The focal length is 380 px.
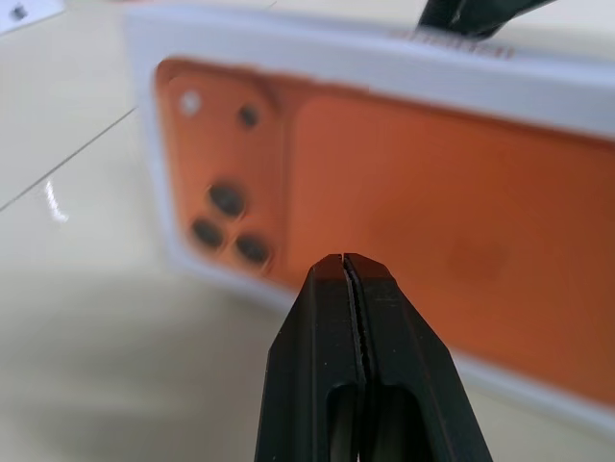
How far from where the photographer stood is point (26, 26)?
36.9 cm

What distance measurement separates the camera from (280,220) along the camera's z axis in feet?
0.374

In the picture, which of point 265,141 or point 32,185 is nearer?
point 265,141

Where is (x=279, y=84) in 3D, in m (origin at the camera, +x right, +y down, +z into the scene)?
(-0.007, -0.036, 0.093)

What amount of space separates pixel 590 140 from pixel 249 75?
0.076m

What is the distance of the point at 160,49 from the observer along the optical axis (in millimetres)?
101

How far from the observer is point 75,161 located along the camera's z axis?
21.5 cm

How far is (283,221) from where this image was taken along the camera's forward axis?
0.114 meters

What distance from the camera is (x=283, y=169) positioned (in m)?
0.104

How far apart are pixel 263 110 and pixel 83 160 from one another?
16.6cm

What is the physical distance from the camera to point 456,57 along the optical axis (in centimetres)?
7.7

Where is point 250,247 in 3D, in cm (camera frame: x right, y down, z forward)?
(-1.9, 0.5, 12.6)

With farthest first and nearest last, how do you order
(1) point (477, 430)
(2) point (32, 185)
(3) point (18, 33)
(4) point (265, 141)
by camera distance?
1. (3) point (18, 33)
2. (2) point (32, 185)
3. (4) point (265, 141)
4. (1) point (477, 430)

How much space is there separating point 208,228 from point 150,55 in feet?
0.182

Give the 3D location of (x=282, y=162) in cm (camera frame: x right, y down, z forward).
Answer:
(-0.7, -1.9, 10.3)

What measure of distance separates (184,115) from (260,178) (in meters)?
0.029

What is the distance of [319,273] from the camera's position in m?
0.079

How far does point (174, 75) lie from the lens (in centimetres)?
10.3

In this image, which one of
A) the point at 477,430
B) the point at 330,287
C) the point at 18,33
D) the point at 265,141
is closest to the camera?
the point at 477,430

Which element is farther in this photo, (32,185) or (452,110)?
(32,185)

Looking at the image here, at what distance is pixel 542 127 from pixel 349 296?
2.02 inches

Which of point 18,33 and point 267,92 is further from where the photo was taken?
point 18,33
